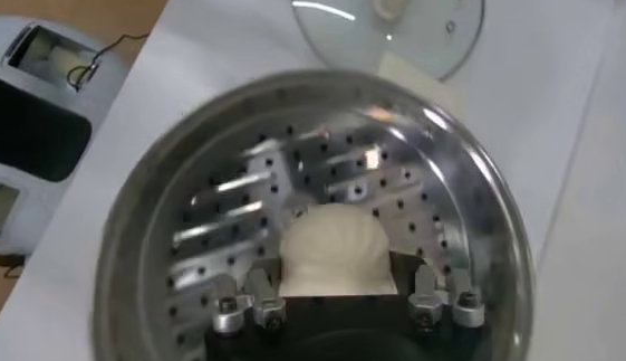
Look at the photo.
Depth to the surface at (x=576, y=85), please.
54.0 cm.
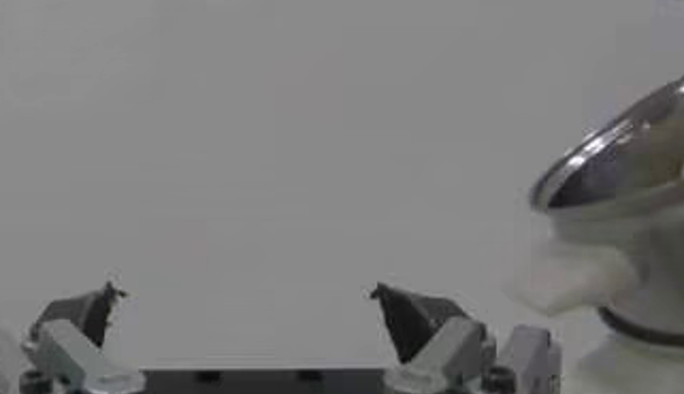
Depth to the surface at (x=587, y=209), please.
36.1 cm.
